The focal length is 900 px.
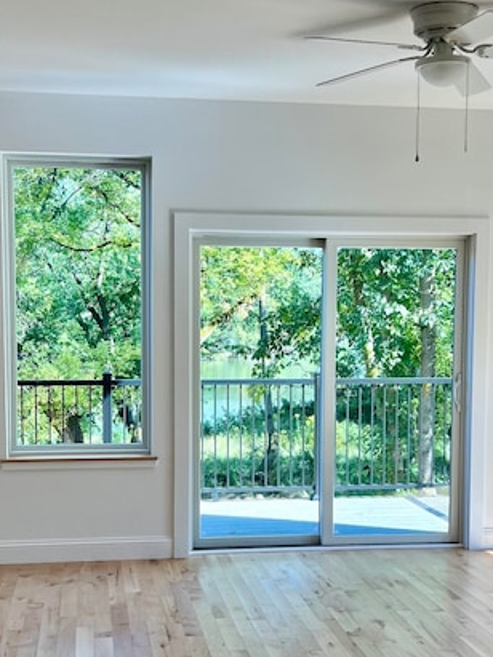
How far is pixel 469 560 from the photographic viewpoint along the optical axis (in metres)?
5.23

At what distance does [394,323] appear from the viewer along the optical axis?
5.51 meters

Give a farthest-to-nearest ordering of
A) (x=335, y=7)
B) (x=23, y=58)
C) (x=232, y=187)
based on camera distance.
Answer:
1. (x=232, y=187)
2. (x=23, y=58)
3. (x=335, y=7)

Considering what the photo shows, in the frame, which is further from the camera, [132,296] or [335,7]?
[132,296]

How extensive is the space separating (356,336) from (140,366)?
1320mm

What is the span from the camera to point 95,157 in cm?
523

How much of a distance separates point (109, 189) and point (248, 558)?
2.32 m

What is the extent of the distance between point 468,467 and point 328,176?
1.97 m

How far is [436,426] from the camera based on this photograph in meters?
5.57

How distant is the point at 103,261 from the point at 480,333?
232cm

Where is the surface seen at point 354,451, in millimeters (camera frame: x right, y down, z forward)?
(666, 763, 5490)

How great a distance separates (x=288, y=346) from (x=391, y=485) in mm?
1089

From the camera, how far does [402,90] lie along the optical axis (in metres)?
5.00

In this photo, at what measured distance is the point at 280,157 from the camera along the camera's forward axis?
5304mm

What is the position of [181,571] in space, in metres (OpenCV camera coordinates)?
(-0.36, 1.36, 4.94)

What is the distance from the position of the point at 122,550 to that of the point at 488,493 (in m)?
2.27

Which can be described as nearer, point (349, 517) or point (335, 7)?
point (335, 7)

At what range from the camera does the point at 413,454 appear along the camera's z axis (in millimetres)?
5555

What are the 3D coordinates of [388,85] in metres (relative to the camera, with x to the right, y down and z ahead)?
(0.75, -1.29, 4.89)

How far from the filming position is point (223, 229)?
5.26 meters

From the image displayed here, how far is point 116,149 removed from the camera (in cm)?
519

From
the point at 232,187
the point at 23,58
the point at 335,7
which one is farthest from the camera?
the point at 232,187

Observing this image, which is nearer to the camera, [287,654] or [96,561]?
[287,654]
